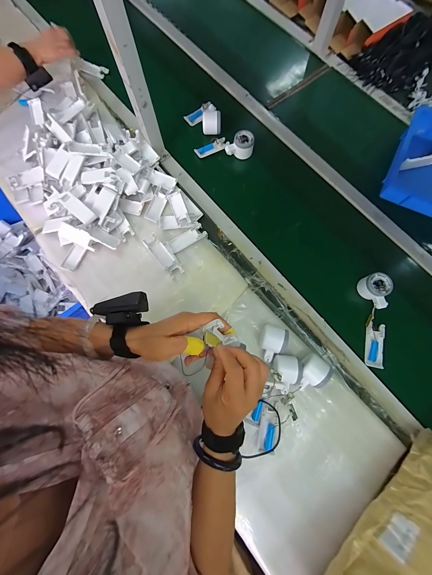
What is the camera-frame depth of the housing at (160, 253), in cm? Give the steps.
Opposite edges: (152, 236), (182, 272)
True size across the view ≈ 12.5 cm
Size in pixels = √((182 - 152)² + (272 - 236)²) = 47 px
Focal length ≈ 230 px
Distance = focal length · true size / size in pixels = 230 · 12.5 / 47 = 61.2 cm
